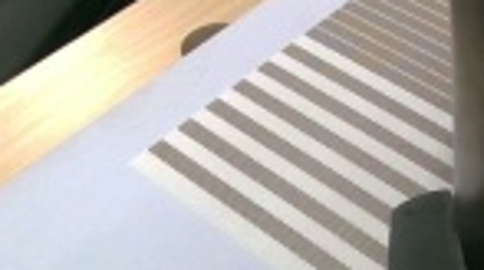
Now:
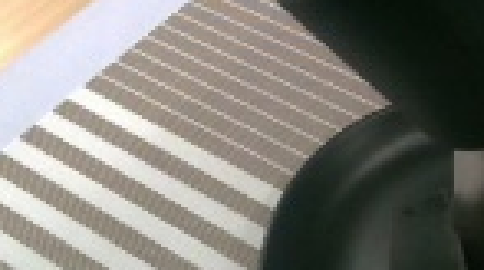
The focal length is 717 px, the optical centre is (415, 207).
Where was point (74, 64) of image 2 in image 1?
[294, 18]
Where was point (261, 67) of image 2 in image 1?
[446, 29]
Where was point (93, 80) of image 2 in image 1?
[312, 31]
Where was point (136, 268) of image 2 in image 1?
[354, 171]
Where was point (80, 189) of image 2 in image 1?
[307, 111]
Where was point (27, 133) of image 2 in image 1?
[263, 66]
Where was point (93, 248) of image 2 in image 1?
[320, 154]
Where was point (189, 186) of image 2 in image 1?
[392, 115]
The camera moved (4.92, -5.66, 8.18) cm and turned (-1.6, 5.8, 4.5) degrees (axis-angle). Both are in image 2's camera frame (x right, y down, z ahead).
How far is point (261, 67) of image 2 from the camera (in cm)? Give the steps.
Same point in image 1: (446, 29)
Lens distortion: small
Without the rotation = (446, 29) rotated by (1.6, -5.8, -4.5) degrees = (358, 8)
Shift in x = 358 − 261 = 97 px
Pixels from centre = 358 − 415 = -57 px
Depth = (focal length × move right − pixels from centre × move ahead) / shift = (717 × 4.92 − (-57) × 8.18) / 97 = (3527.64 − (-466.26)) / 97 = 3993.9 / 97 = 41.2 cm
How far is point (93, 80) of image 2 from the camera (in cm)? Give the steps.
Same point in image 1: (312, 31)
Lens distortion: small
Without the rotation = (312, 31) rotated by (1.6, -5.8, -4.5) degrees = (221, 17)
Shift in x = 221 − 93 = 128 px
Pixels from centre = 221 − 415 = -194 px
Depth = (focal length × move right − pixels from centre × move ahead) / shift = (717 × 4.92 − (-194) × 8.18) / 128 = (3527.64 − (-1586.92)) / 128 = 5114.56 / 128 = 40.0 cm
